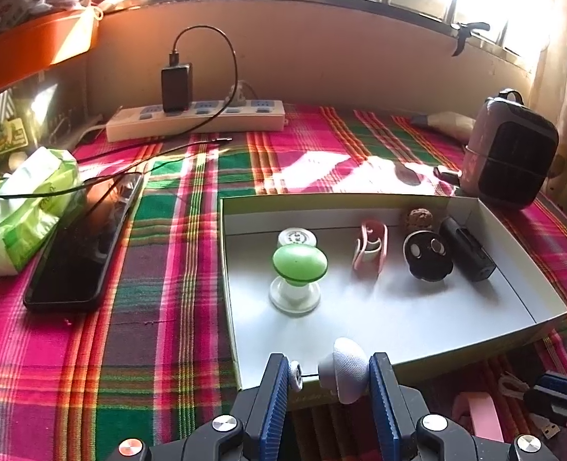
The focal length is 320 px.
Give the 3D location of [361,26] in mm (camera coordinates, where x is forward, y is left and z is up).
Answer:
(479, -122, 378)

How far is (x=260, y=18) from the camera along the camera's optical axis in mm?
464

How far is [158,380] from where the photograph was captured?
0.155 m

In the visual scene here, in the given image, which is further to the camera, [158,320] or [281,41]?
[281,41]

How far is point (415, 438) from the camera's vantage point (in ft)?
0.205

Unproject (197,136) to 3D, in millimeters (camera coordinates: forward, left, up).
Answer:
(403, 116, 127)

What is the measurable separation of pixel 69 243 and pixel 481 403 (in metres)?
0.315

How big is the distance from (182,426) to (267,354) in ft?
0.209

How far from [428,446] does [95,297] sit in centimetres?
20.7

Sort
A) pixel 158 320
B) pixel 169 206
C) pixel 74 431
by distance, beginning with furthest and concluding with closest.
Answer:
pixel 169 206, pixel 158 320, pixel 74 431

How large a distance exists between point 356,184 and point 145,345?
0.253 meters

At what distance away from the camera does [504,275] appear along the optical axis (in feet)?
0.772

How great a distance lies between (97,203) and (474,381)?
1.119ft

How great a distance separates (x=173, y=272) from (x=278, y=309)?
83 mm

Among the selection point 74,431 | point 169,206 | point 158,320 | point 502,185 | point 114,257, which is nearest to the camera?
point 74,431

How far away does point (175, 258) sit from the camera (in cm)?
23.1

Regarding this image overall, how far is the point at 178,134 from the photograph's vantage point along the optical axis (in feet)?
1.319

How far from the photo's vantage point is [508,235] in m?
0.233

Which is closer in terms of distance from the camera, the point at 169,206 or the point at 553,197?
the point at 169,206

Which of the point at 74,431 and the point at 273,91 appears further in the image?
the point at 273,91

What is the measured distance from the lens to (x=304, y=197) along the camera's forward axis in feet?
0.794

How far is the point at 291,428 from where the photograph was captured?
0.140 m

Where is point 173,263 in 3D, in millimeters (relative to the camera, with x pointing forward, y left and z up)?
(226, 82, -22)
